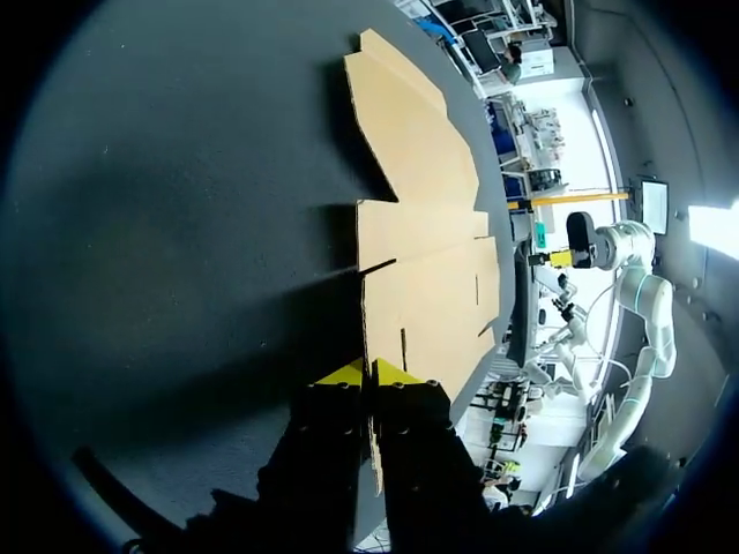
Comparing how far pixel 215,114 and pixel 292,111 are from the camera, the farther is pixel 292,111.
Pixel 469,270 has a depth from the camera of 26.7cm.
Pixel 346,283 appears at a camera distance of 13.3cm.
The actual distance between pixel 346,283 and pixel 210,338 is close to 7.7cm.
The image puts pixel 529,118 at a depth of 324.0cm.
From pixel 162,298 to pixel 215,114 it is 8.0cm.
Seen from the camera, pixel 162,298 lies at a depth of 6.3cm.
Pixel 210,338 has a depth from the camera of 7.7cm.
